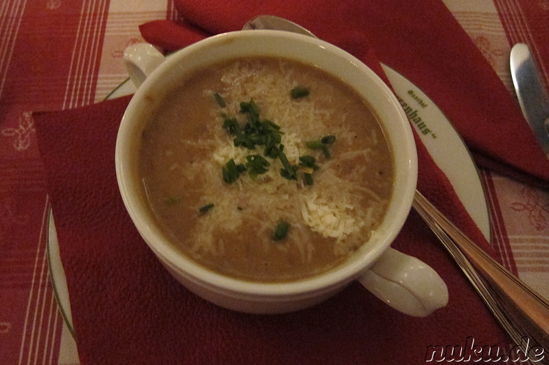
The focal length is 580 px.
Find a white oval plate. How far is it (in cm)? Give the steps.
Pixel: (428, 133)
Edge pixels: (47, 250), (462, 144)
Size in pixels = √((462 - 47)² + (250 - 144)²) = 428 px
Physical size ≈ 19.9 cm
Depth = focal length · physical size / size in pixels = 580 · 19.9 / 428 = 27.0 cm
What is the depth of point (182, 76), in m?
0.244
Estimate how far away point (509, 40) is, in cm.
34.9
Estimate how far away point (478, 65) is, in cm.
31.6
